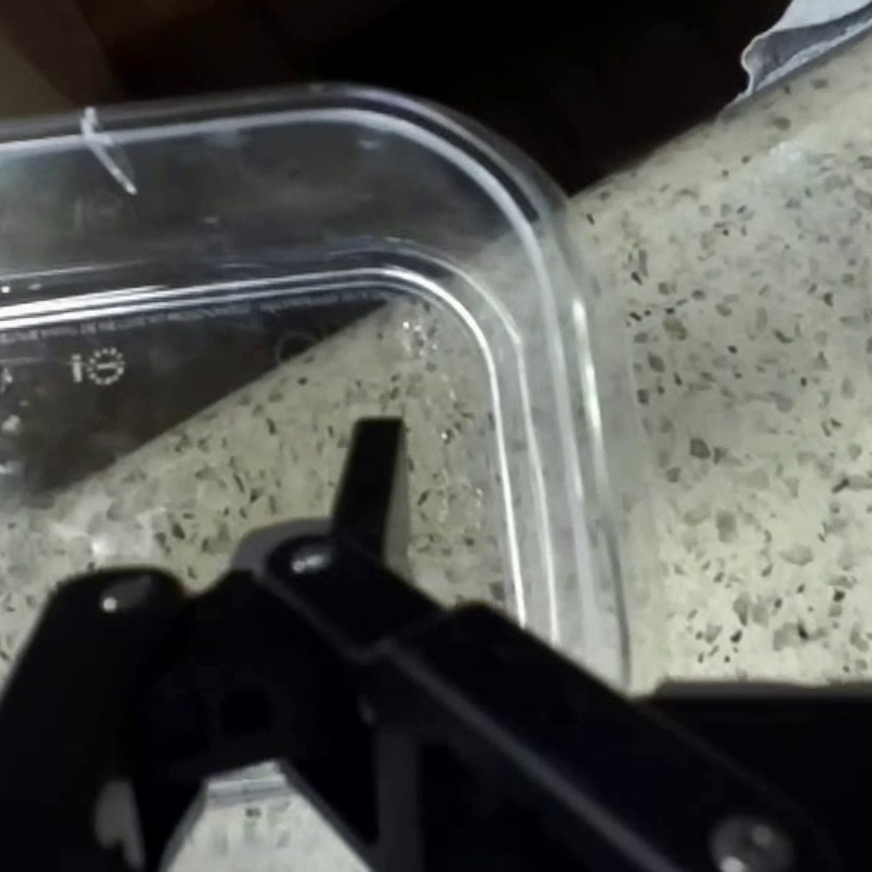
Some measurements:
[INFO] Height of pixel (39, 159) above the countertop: 5 cm
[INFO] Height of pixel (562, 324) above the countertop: 0 cm
